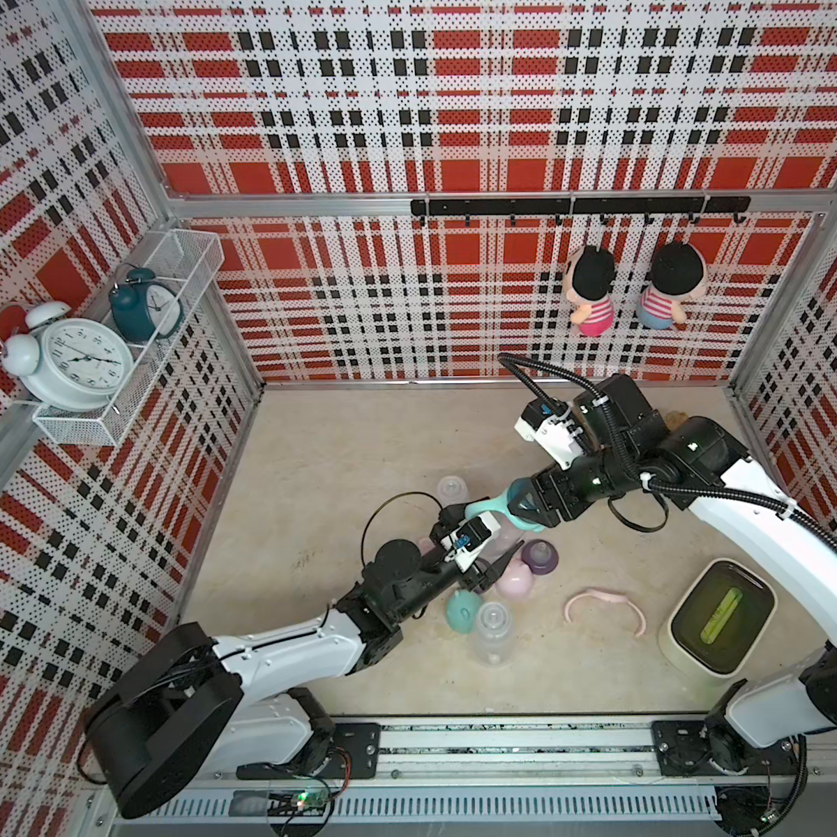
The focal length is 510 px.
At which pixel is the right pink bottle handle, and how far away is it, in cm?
(605, 596), 84.9 cm
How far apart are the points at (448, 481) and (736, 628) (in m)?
0.52
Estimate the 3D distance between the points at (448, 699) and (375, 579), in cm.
33.1
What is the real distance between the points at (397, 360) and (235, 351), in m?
0.36
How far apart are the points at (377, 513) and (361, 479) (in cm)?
50.3
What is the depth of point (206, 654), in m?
0.47
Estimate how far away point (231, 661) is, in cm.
47.0
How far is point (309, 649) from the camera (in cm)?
54.2
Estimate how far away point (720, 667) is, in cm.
77.2
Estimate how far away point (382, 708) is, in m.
0.80
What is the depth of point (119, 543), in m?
0.81
